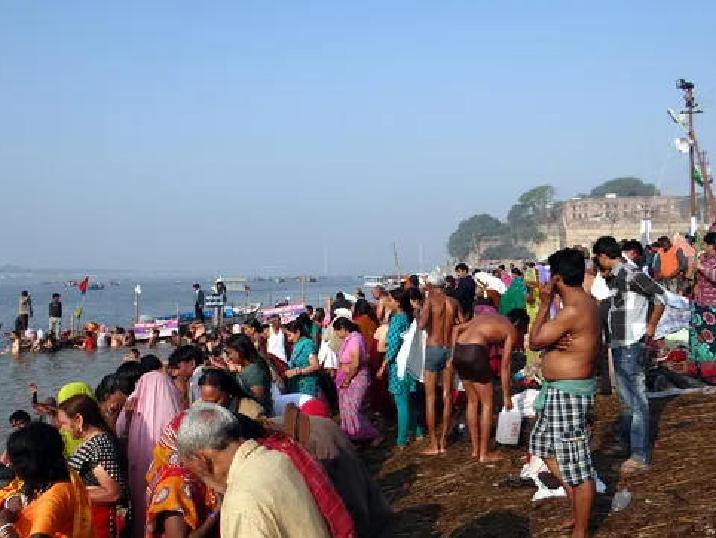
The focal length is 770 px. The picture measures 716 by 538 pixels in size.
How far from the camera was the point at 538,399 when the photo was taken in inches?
205

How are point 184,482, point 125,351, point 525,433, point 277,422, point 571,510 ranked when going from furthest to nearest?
point 125,351 > point 525,433 > point 571,510 > point 277,422 > point 184,482

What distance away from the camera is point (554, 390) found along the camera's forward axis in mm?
4966

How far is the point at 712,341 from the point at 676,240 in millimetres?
5567

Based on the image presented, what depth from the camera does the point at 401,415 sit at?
8.85 m

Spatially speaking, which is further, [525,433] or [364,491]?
[525,433]

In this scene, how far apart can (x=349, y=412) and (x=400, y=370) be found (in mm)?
806

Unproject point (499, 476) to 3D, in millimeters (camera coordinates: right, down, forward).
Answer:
(1277, 1865, 6903)

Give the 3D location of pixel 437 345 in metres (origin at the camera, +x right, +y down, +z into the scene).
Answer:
(0.84, 0.81, 8.14)

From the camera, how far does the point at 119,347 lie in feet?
98.1

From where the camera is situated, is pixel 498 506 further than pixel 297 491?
Yes

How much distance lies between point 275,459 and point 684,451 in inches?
201

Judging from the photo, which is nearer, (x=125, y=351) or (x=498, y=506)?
(x=498, y=506)

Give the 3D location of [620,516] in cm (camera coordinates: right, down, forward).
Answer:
(186, 175, 544)

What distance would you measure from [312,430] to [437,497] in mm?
3525

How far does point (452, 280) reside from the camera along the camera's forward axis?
1398cm

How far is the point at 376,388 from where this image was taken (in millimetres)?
10819

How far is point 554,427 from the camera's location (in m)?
4.88

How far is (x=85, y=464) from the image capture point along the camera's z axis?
4.17m

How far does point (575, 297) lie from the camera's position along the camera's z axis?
16.3 ft

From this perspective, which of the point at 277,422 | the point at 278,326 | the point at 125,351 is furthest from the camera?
the point at 125,351

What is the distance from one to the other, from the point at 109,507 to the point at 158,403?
931 millimetres

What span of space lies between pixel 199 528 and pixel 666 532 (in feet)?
10.9
